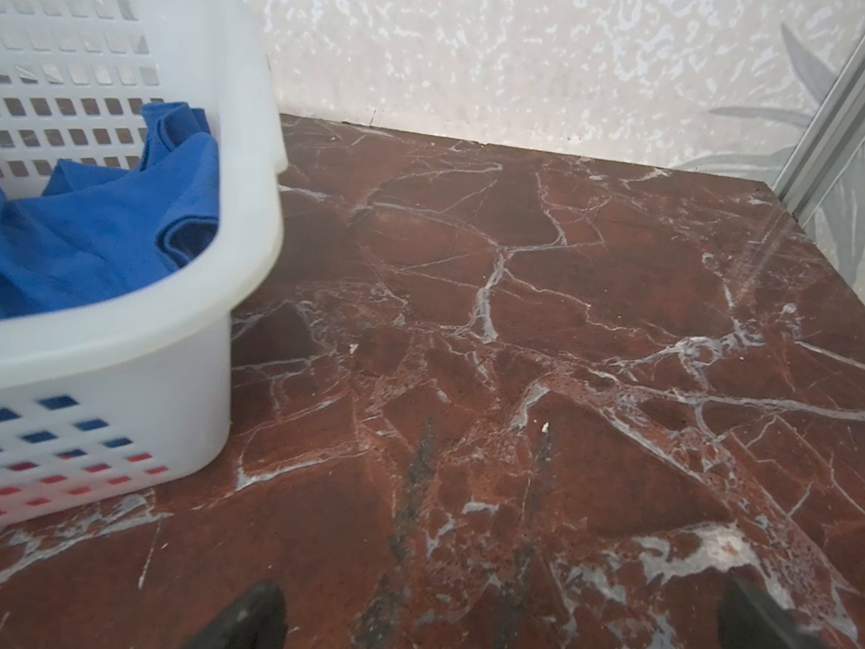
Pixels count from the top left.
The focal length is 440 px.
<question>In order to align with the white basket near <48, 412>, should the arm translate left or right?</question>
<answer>left</answer>
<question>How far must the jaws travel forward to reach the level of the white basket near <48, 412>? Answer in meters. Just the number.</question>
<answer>0.030</answer>
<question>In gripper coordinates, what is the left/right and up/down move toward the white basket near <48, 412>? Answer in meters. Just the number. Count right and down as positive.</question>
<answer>(-0.110, -0.025)</answer>
